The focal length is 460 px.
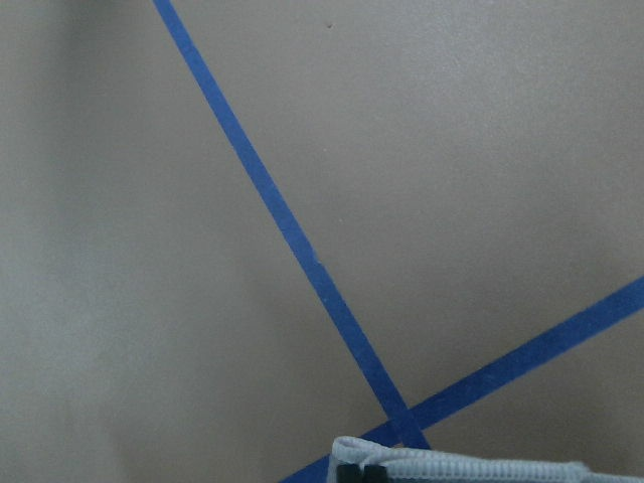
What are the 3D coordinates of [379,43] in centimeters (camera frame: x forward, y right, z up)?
(23.6, 2.9, 10.0)

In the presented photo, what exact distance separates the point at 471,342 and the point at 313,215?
96mm

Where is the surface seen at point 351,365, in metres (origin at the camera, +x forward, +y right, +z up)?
(0.216, 0.014, -0.059)

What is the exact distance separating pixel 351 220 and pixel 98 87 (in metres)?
0.204

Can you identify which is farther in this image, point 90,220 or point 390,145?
point 90,220

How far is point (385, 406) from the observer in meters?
0.207

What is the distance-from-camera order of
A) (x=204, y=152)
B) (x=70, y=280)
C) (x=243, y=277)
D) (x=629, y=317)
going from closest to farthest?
1. (x=629, y=317)
2. (x=243, y=277)
3. (x=204, y=152)
4. (x=70, y=280)

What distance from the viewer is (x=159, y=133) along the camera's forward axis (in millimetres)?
282

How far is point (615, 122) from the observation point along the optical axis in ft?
0.625

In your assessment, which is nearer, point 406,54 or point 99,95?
point 406,54

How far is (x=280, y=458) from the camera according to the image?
0.222 metres

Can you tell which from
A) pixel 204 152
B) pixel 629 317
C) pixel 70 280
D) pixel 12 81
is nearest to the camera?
pixel 629 317

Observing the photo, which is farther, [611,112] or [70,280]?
[70,280]

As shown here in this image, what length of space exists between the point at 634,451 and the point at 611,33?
16.8cm

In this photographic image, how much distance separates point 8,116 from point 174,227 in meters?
0.183

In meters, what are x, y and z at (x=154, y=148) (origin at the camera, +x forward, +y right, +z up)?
(0.281, -0.102, 0.055)

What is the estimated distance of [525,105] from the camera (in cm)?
20.5

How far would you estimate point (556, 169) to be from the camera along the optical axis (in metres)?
0.196

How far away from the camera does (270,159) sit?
0.250 metres

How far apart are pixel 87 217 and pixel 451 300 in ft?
0.747

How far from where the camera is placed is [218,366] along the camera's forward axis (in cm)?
24.2

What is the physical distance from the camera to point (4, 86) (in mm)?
346

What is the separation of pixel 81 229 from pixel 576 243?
0.908 ft
